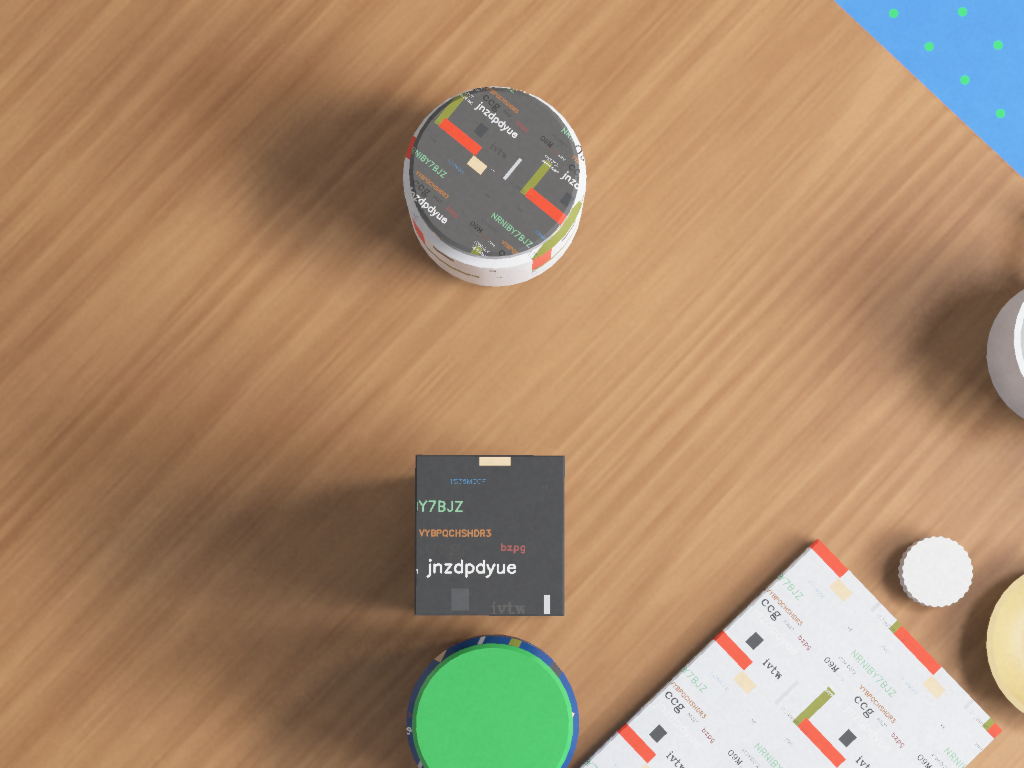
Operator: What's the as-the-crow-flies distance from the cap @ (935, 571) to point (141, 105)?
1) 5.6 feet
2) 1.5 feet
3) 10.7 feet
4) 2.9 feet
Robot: 2)
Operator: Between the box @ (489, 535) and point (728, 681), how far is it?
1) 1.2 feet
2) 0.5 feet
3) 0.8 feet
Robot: 3)
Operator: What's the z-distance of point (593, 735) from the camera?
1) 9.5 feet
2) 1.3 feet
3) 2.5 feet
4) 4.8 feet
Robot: 4)
